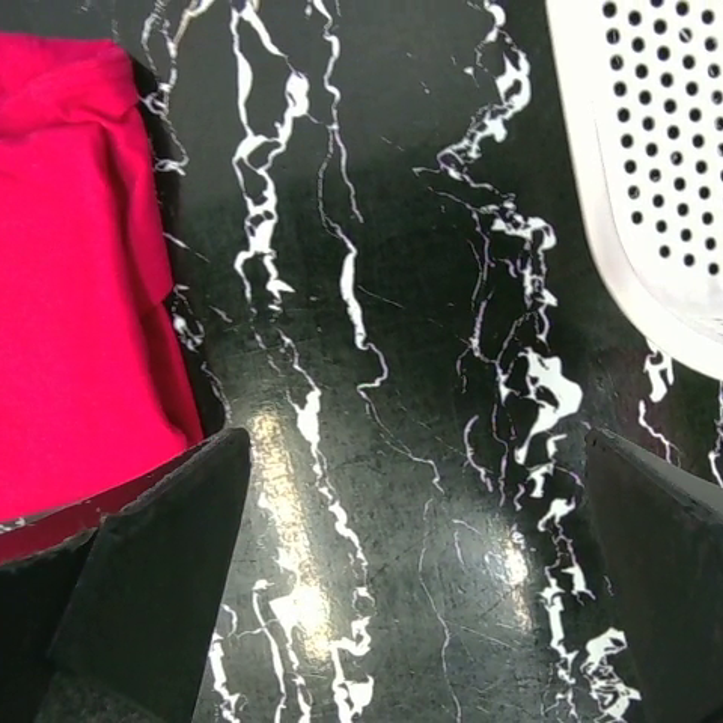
**Question:** Test item: indicate whether the red cloth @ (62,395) is located left or right of the gripper.
**Answer:** left

**Question:** Work out how far the red cloth is from the camera's viewpoint.
**Answer:** ~28cm

